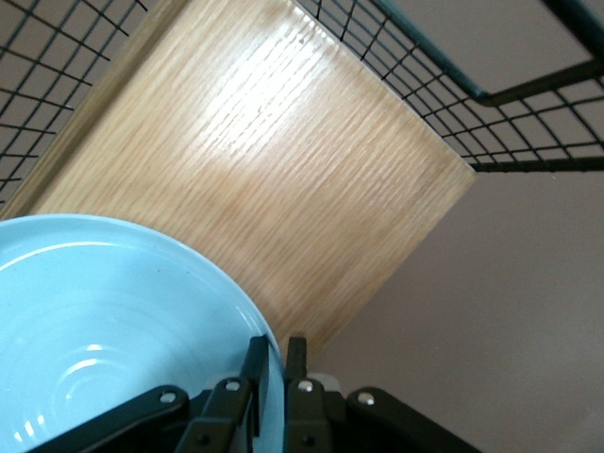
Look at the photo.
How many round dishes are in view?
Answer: There is one round dish in view.
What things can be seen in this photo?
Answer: There is a light blue dish, a wooden board, dark wire mesh and a black gripper.
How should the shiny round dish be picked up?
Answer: Grip the rim gently and keep it level.
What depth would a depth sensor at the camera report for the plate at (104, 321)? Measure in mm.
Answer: Around 163 mm.
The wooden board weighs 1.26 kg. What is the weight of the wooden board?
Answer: 1.26 kg
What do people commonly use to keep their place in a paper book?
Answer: A bookmark
